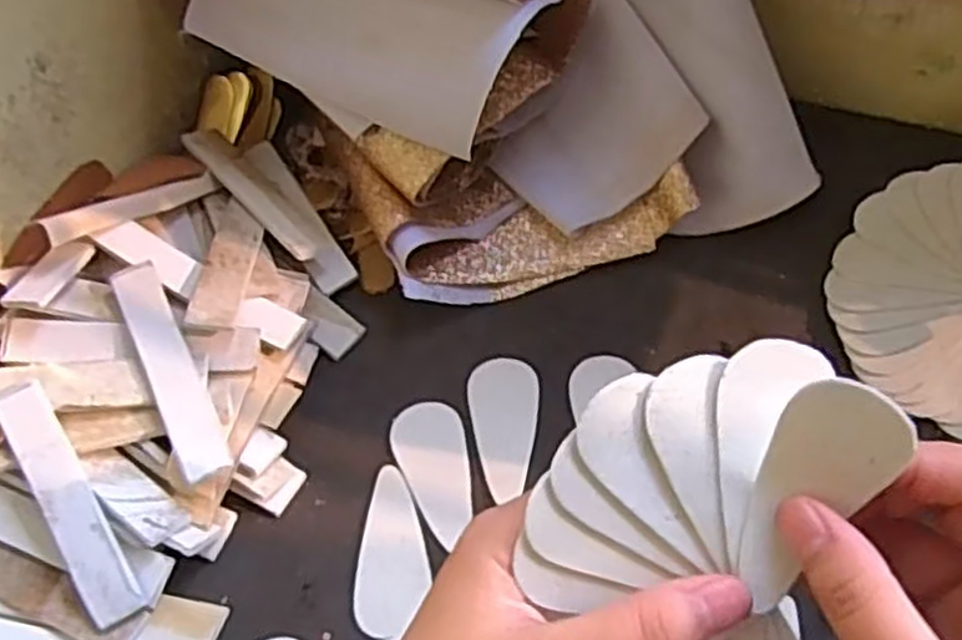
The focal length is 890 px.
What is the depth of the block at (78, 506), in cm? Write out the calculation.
Edge pixels: (11, 388), (123, 620)
Physical size ≈ 10.5 cm
Apparent size = √((123 − 11)² + (620 − 388)²) = 258 px
Depth = focal length × physical size ÷ apparent size = 890 × 10.5 ÷ 258 = 36.2 cm
